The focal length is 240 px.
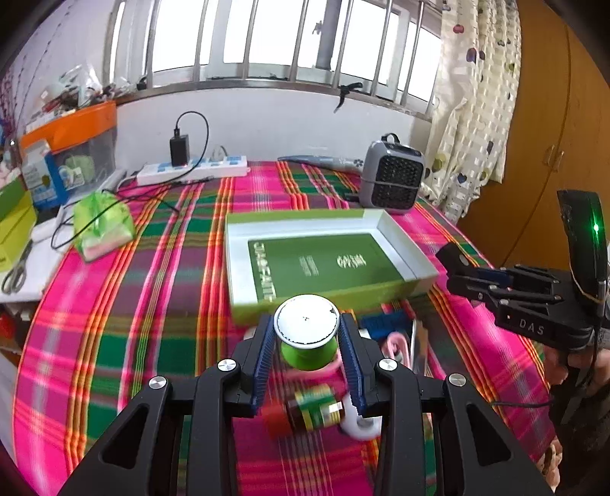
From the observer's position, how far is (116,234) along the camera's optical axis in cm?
24.3

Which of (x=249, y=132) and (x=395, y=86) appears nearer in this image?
(x=249, y=132)

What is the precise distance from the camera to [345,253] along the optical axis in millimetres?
310

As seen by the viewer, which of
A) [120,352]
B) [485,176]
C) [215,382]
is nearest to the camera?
[215,382]

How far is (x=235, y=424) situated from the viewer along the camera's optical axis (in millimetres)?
141

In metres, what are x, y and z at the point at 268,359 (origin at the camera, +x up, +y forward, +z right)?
(-0.043, 0.093, -0.015)

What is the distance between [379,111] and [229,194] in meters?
0.606

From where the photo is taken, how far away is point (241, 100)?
1.731ft

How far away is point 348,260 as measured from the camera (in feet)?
0.984

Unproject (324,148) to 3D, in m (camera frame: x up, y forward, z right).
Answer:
(0.358, 0.694, 0.066)

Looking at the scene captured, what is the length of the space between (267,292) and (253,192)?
233mm

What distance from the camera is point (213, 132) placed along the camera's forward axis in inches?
22.12

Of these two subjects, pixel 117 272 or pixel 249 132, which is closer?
pixel 117 272

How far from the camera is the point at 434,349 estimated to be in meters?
0.211

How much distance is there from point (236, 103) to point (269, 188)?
1.081ft

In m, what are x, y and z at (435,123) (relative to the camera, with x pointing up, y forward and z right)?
(0.452, 0.597, 0.437)

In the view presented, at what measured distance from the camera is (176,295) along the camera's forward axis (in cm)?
22.2

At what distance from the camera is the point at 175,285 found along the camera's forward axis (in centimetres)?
23.1

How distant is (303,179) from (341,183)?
8.7 cm

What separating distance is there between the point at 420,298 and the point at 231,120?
2.075ft

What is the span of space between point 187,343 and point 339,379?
13.9 centimetres

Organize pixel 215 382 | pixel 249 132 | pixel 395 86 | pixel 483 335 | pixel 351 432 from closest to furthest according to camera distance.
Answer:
pixel 215 382, pixel 351 432, pixel 483 335, pixel 249 132, pixel 395 86

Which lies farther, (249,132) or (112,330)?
(249,132)
